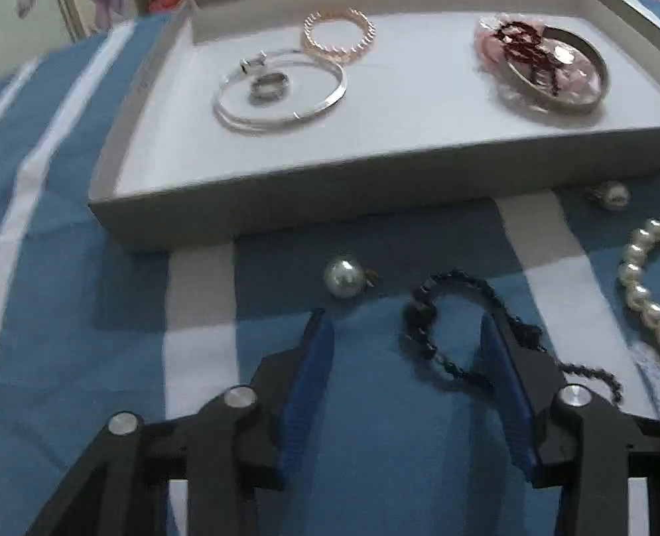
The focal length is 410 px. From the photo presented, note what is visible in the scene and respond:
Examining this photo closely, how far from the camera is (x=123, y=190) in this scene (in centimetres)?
15.3

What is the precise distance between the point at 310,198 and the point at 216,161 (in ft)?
0.22

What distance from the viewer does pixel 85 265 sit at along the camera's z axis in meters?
0.16

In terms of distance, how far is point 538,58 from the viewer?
173 millimetres

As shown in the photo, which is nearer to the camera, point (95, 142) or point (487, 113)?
point (487, 113)

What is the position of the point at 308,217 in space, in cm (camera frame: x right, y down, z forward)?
(-0.8, -1.8, 14.4)

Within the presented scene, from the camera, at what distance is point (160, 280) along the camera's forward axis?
148 millimetres

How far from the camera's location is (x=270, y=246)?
15.0cm

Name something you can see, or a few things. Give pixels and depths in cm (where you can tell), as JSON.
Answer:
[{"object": "pink bead bracelet", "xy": [339, 35]}, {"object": "grey tray", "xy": [344, 213], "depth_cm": 14.4}, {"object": "silver bangle", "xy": [278, 97]}, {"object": "dish", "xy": [421, 157], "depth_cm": 12.3}, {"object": "dark bead bracelet", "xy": [457, 332]}]

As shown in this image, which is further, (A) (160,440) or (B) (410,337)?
(B) (410,337)

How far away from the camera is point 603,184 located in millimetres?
138

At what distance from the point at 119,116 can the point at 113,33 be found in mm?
238

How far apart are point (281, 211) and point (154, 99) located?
0.12 metres

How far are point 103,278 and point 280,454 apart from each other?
0.12 m

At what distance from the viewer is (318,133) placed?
18.0cm

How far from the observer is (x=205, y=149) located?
0.603ft

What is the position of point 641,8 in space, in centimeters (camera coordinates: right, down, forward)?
(30.8, -26.2, 26.0)

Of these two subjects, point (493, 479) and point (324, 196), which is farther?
point (324, 196)
